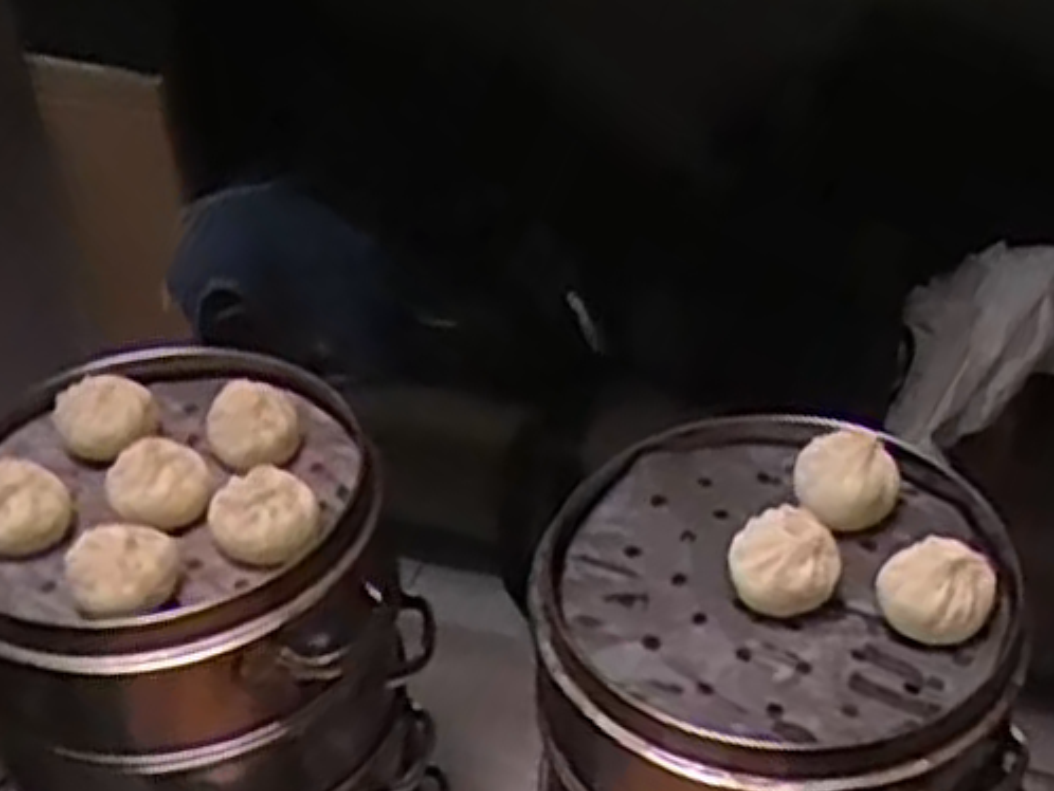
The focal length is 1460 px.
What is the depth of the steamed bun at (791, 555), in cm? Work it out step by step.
Opposite edges: (785, 503), (785, 619)
Physical span: about 4.6 cm
Span in pixels = 619 - 503 = 116 px
Depth = focal length * physical span / span in pixels = 1460 * 4.6 / 116 = 57.9 cm
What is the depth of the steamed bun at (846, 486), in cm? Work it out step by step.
Opposite edges: (791, 479), (900, 479)
Physical span: about 4.5 cm
Span in pixels = 900 - 791 = 109 px
Depth = focal length * physical span / span in pixels = 1460 * 4.5 / 109 = 60.3 cm
